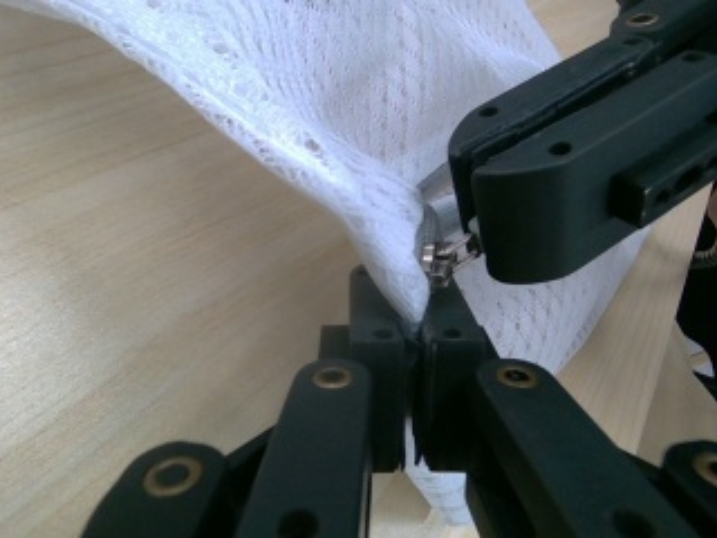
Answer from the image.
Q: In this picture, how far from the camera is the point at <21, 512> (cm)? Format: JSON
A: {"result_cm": 9.0}
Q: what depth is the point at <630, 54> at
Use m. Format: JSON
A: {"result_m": 0.088}
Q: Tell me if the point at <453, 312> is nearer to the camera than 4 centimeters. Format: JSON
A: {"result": false}
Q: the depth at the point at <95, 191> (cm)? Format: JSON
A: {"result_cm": 11.8}
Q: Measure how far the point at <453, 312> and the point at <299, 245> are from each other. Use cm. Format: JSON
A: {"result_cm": 7.3}
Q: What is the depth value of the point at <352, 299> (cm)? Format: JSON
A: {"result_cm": 9.3}
